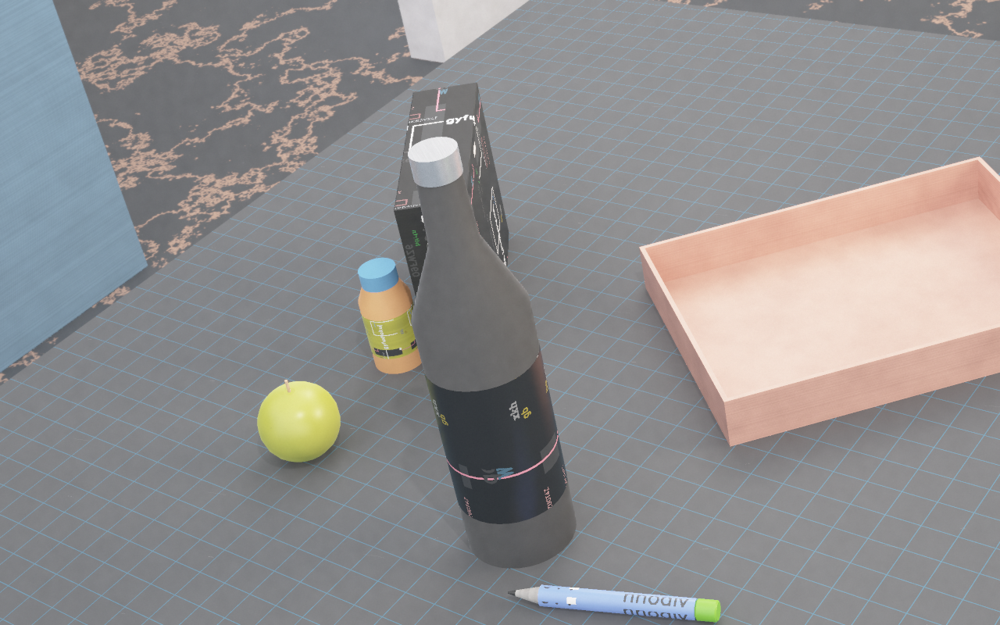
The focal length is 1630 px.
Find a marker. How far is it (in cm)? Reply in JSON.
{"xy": [622, 602], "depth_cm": 103.3}
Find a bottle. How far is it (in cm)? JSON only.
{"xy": [387, 316], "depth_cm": 127.9}
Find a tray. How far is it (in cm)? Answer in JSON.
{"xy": [837, 300], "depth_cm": 127.6}
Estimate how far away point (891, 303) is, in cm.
126.0
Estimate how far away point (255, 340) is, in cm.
139.0
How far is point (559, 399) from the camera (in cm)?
124.1
